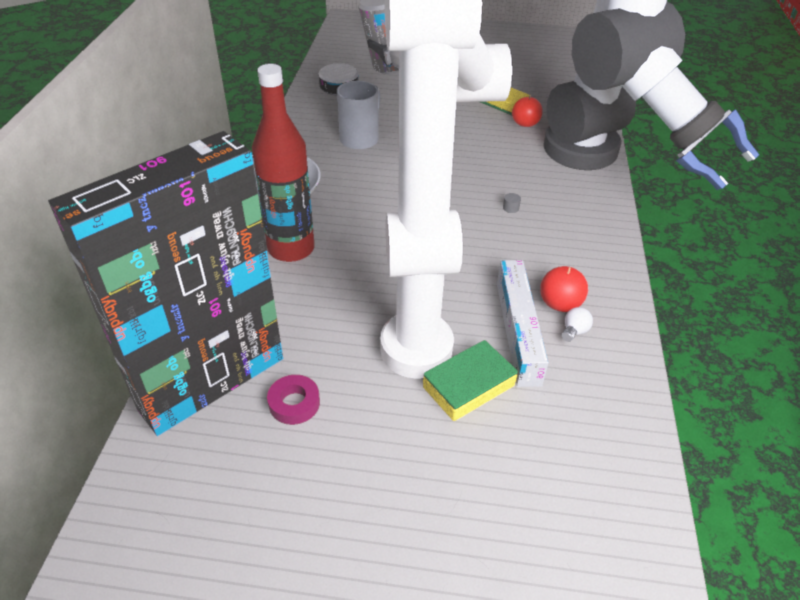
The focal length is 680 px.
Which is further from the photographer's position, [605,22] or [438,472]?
[605,22]

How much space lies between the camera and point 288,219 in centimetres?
101.2

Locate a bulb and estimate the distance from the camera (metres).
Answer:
(576, 323), 0.947 metres

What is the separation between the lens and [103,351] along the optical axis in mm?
1474

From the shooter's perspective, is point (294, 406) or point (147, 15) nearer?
point (294, 406)

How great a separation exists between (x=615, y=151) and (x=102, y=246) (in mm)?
945

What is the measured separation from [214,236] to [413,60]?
276 millimetres

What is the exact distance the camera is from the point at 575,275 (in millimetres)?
970

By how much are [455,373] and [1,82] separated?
2758 millimetres

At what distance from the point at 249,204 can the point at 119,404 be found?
1.028 meters

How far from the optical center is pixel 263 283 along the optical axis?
2.685 ft

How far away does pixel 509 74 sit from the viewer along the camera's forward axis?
0.904 metres

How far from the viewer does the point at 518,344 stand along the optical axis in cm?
89.2

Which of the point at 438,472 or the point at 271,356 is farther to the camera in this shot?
the point at 271,356

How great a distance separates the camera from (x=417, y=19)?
24.04 inches

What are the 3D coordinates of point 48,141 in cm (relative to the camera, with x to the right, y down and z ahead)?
(-62.1, -28.0, 120.3)

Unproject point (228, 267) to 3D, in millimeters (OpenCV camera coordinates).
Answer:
(-193, -36, 764)

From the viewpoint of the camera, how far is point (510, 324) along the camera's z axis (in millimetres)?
941
